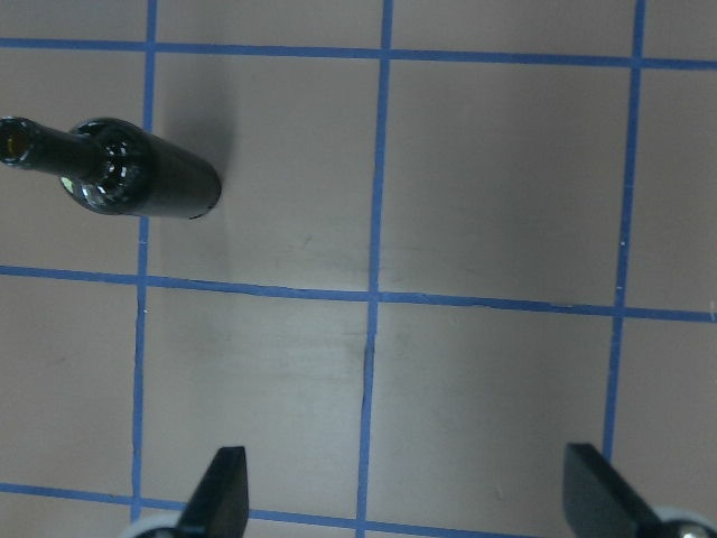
depth at point (x=461, y=271) ... 52 centimeters
viewer distance to point (x=502, y=76) ... 50 centimeters
point (x=230, y=500) z distance from camera ... 13 centimeters
point (x=281, y=331) depth estimate ... 53 centimeters
